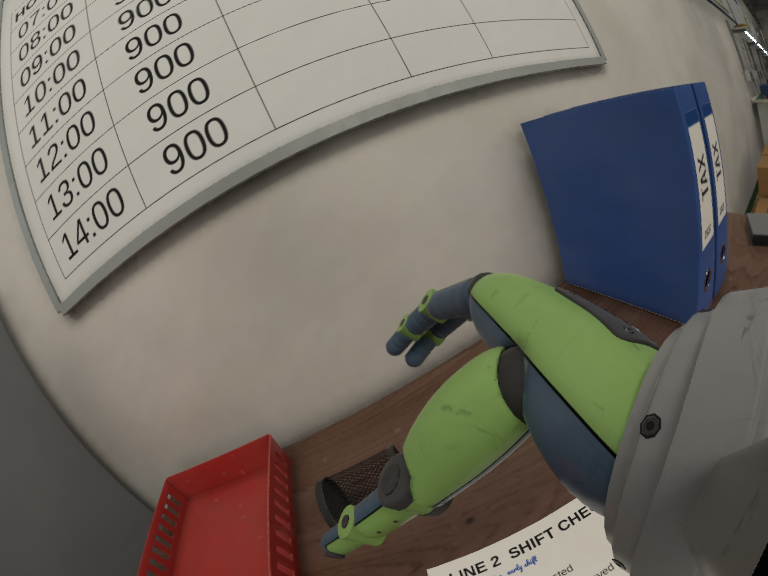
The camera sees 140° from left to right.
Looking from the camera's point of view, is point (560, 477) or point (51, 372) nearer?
point (560, 477)

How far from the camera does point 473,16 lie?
1.276 feet

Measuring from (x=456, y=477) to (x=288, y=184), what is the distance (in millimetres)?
412

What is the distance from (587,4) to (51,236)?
1.247 m

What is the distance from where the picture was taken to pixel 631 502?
0.097 feet

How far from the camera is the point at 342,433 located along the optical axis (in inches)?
18.39

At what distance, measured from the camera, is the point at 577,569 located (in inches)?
6.03

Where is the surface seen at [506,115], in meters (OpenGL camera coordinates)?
(0.214, 0.301, -0.462)

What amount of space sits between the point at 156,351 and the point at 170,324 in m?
0.058

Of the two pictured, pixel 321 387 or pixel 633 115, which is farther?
pixel 321 387

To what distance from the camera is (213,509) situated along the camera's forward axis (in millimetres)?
380

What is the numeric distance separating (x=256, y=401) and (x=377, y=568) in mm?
325

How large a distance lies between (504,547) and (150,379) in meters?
0.549

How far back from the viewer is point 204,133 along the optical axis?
1.125 ft

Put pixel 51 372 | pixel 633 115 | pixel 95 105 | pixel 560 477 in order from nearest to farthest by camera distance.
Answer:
1. pixel 560 477
2. pixel 633 115
3. pixel 95 105
4. pixel 51 372

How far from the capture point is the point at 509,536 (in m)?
0.218

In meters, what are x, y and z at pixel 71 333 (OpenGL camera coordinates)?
(-0.541, -0.079, -0.346)

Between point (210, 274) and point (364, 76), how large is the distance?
0.361 meters

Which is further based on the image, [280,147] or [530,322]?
[280,147]

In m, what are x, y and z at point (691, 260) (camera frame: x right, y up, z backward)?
(0.387, 0.035, -0.259)

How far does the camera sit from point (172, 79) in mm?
305

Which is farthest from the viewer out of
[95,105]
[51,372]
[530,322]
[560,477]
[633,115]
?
[51,372]

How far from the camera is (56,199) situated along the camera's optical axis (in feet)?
0.933
